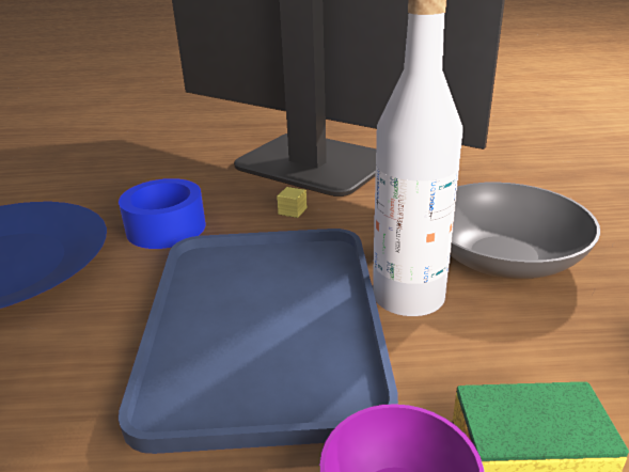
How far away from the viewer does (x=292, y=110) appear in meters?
0.854

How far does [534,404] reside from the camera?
0.424 meters

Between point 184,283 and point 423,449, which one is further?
point 184,283

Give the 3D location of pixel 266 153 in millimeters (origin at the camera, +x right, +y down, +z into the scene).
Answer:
(-79, -136, 934)

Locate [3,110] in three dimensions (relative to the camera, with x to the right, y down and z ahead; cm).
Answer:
(-66.9, -27.0, 121.8)

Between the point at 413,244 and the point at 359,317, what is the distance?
0.317 ft

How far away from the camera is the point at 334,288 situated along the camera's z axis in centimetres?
61.4

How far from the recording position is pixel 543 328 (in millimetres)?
553

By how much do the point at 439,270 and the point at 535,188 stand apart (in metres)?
0.227

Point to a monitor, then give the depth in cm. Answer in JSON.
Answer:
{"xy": [330, 60], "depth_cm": 80.8}

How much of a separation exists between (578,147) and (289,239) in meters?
0.542

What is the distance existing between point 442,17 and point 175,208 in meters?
0.385

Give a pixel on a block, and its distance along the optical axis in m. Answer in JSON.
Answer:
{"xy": [292, 202], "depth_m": 0.750}

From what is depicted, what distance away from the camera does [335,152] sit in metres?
0.928

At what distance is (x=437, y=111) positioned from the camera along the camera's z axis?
479mm

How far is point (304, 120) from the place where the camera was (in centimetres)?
84.8

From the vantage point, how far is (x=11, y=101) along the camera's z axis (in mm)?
1271

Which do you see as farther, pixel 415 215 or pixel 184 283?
pixel 184 283

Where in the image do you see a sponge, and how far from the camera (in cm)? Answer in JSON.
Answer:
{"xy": [540, 434], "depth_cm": 40.1}

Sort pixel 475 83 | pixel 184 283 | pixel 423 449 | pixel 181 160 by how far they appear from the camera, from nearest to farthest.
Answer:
pixel 423 449 → pixel 184 283 → pixel 475 83 → pixel 181 160
